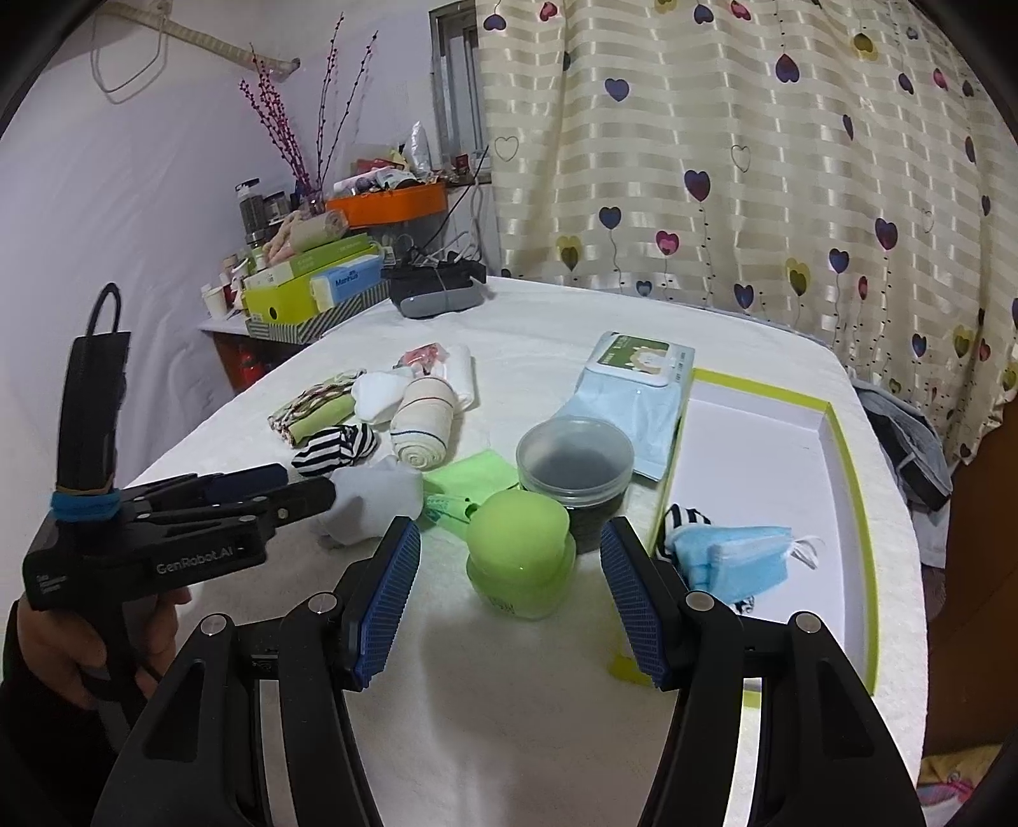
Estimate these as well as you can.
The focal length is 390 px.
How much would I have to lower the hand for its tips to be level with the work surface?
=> 10.1 cm
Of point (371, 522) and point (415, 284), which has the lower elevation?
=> Point (371, 522)
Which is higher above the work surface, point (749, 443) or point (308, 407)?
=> Point (308, 407)
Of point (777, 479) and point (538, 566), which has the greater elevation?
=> Point (538, 566)
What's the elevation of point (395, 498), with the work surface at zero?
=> 3.5 cm
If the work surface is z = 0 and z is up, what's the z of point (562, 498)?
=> 5.4 cm
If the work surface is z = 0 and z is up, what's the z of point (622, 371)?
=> 6.8 cm
